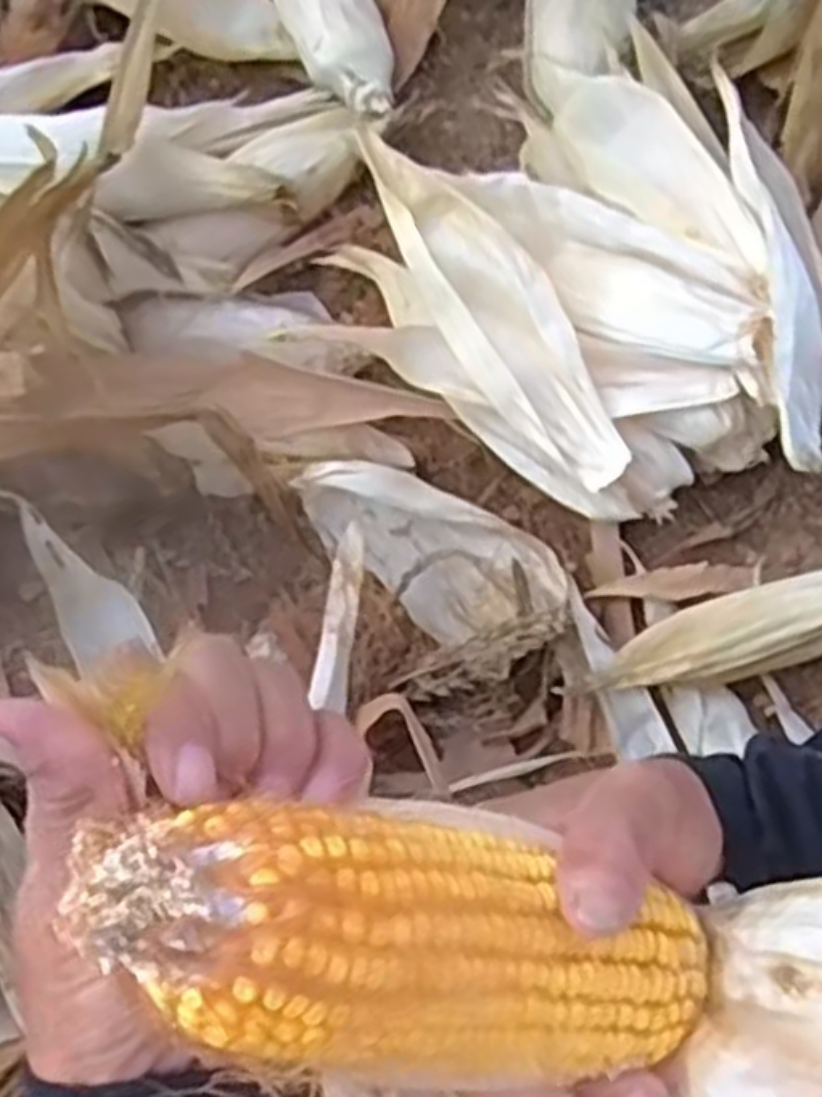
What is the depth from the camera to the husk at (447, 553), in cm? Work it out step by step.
Edge pixels: (296, 476), (560, 622)
True size across the view ≈ 17.3 cm
Apparent size = √((560 - 296)² + (622 - 476)²) = 302 px
Focal length ≈ 1090 px
Depth = focal length · true size / apparent size = 1090 · 17.3 / 302 = 62.4 cm
